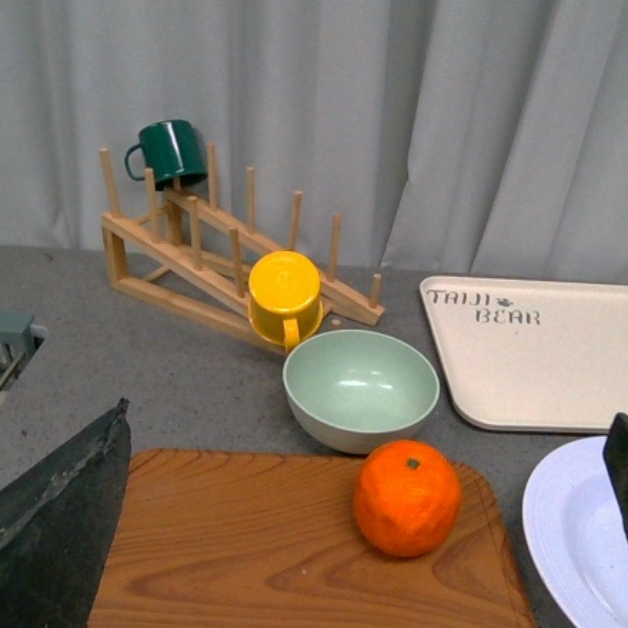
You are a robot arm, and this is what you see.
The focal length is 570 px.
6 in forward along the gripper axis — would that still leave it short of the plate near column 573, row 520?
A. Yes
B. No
A
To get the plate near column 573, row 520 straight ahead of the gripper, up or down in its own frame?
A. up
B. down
B
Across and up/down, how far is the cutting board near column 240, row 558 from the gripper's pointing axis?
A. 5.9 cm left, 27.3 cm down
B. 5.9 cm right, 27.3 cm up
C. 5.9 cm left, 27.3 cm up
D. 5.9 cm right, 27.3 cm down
A
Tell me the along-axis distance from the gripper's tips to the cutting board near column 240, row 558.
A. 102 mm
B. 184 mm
B
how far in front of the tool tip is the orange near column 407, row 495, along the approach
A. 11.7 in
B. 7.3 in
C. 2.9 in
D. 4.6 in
B
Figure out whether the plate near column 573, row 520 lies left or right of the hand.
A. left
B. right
B
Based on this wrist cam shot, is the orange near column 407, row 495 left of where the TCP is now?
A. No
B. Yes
A
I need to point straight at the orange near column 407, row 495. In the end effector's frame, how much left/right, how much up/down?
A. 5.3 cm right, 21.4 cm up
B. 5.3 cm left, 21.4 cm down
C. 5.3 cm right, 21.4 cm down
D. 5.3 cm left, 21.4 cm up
C
